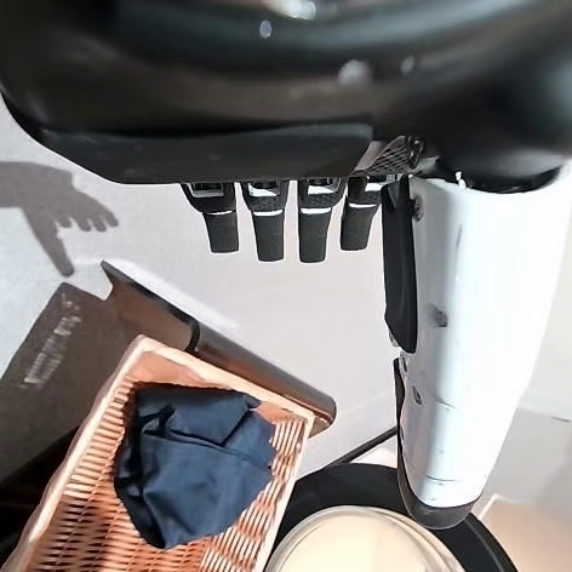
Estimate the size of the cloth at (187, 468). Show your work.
Physical size ~ 14.3 cm
Opposite edges: (116, 462), (271, 476)
Size in pixels = sqrt((271 - 116)**2 + (476 - 462)**2) = 156 px
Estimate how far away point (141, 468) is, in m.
0.308
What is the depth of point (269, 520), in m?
0.393
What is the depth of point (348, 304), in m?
0.937
